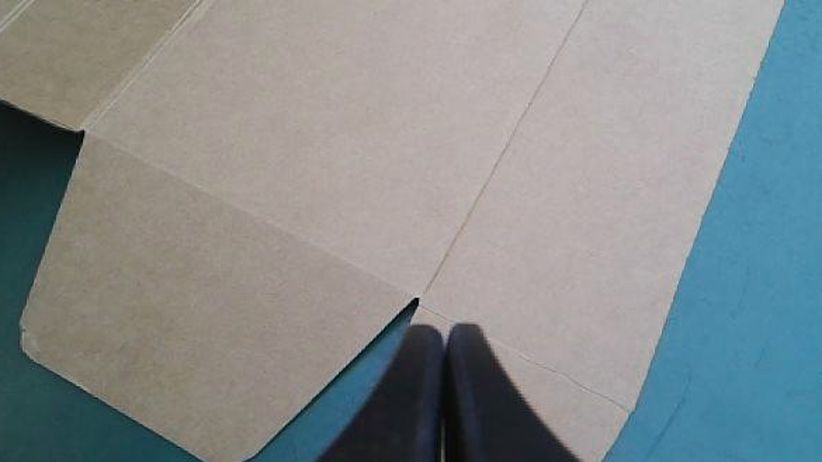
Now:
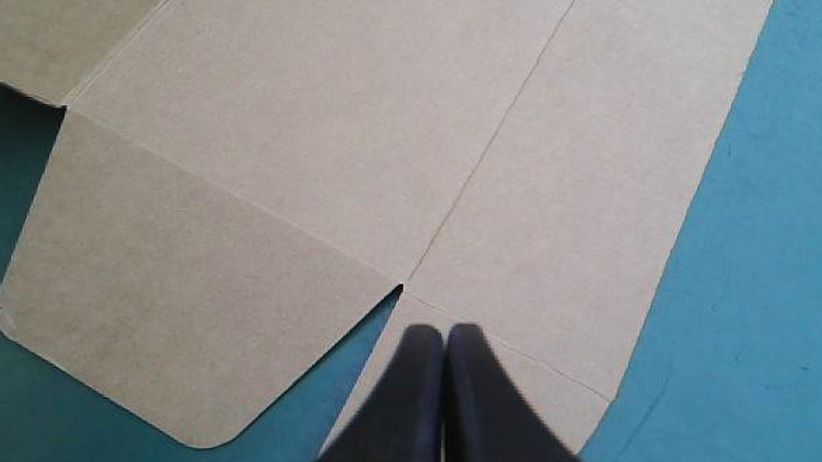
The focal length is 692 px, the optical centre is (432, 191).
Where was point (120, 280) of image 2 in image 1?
[140, 300]
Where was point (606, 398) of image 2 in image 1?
[626, 409]
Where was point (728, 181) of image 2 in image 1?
[743, 187]
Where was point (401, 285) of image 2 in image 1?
[416, 299]
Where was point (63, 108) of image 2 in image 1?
[82, 133]
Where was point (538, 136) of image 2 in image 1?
[551, 147]
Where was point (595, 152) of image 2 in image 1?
[607, 161]
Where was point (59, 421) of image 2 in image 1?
[83, 442]
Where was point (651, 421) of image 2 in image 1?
[672, 432]
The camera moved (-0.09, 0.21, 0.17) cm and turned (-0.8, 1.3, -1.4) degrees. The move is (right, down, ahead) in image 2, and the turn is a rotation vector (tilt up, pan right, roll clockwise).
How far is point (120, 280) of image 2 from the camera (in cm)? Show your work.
Same point in image 1: (140, 300)
Lens distortion: small
With the camera's turn undone = (140, 300) rotated by (0.8, -1.3, 1.4) degrees = (119, 284)
Shift in y = 284 − 280 = 4 px, too small to triangulate
Depth by eye ≈ 30.1 cm
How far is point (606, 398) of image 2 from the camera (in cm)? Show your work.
Same point in image 1: (626, 409)
Lens distortion: small
With the camera's turn undone = (626, 409) rotated by (0.8, -1.3, 1.4) degrees = (603, 402)
Shift in y = 402 − 398 = 4 px, too small to triangulate
Depth by eye ≈ 29.1 cm
